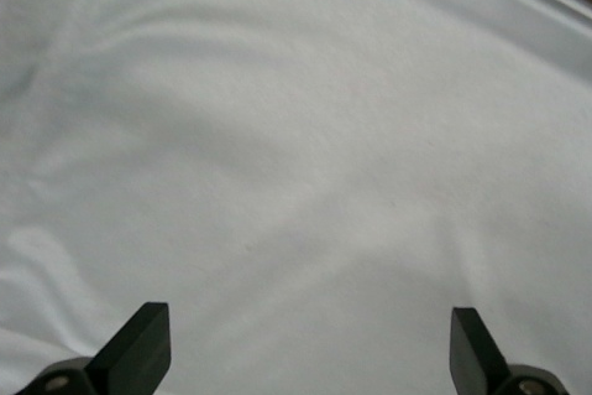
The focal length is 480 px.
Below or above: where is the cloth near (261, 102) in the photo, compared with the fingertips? above
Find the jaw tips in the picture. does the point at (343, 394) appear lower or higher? lower
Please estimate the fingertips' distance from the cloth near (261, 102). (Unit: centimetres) 17.8 cm
